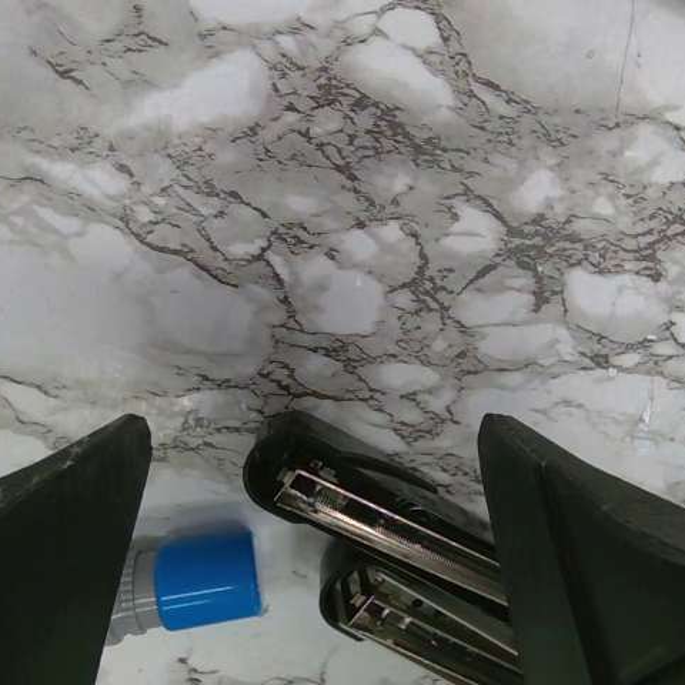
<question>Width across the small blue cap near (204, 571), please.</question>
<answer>~32 millimeters.</answer>
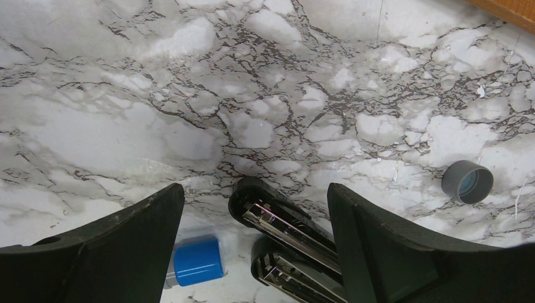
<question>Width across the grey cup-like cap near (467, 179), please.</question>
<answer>~37 millimeters.</answer>
